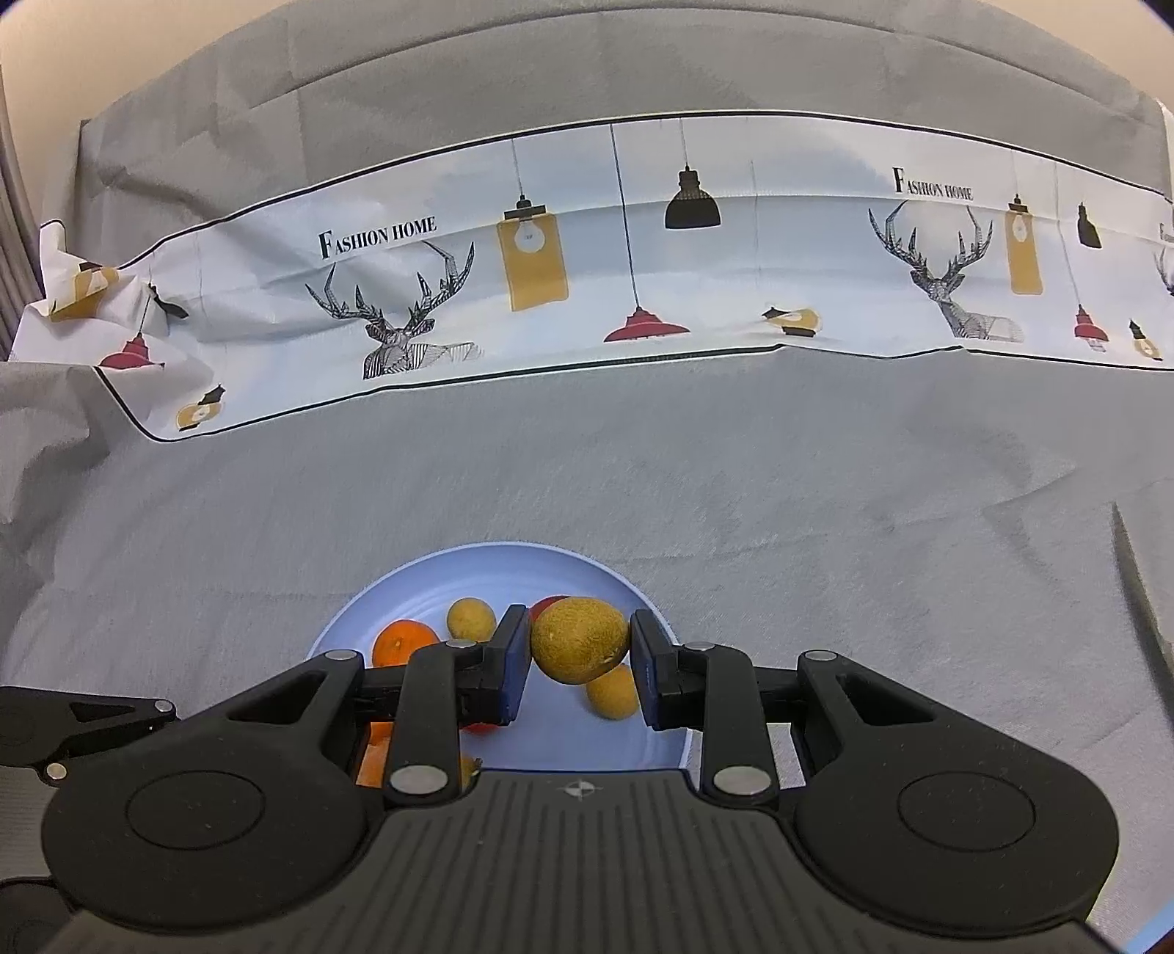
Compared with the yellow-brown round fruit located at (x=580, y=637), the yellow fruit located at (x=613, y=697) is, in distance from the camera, farther.
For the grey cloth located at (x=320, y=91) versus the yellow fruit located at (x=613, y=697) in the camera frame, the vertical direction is up.
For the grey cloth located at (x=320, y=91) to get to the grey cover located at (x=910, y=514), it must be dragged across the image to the right.
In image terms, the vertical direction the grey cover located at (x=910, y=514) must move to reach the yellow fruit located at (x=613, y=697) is down.
